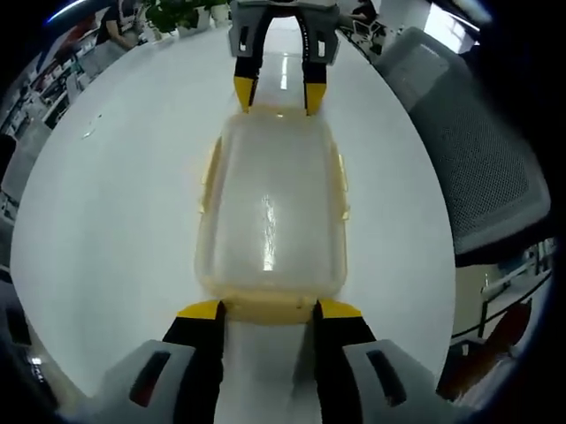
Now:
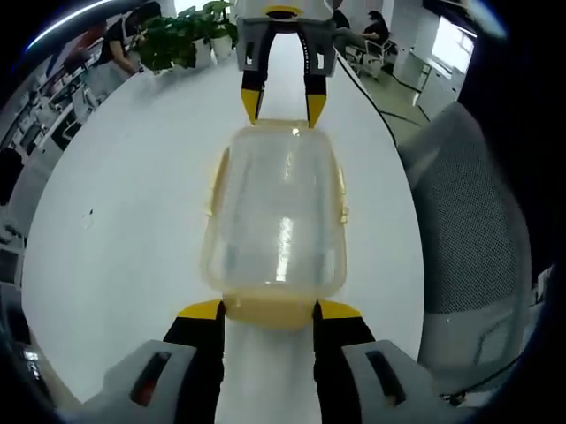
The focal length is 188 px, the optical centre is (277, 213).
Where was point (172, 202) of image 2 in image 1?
[184, 81]
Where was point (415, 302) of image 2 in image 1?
[414, 141]
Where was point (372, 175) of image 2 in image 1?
[350, 68]
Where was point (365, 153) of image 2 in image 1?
[344, 59]
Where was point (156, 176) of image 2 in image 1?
[170, 76]
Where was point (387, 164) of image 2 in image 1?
[363, 67]
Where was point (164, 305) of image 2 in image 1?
[162, 137]
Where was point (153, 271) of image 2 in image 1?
[158, 119]
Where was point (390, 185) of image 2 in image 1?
[367, 74]
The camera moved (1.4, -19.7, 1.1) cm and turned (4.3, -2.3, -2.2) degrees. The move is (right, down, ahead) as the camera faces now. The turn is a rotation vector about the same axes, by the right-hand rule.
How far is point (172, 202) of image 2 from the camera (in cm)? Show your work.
In image 1: (184, 81)
Lens distortion: too large to triangulate
Depth ≈ 24.4 cm
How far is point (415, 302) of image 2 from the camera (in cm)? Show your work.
In image 1: (414, 141)
Lens distortion: too large to triangulate
Depth ≈ 17.8 cm
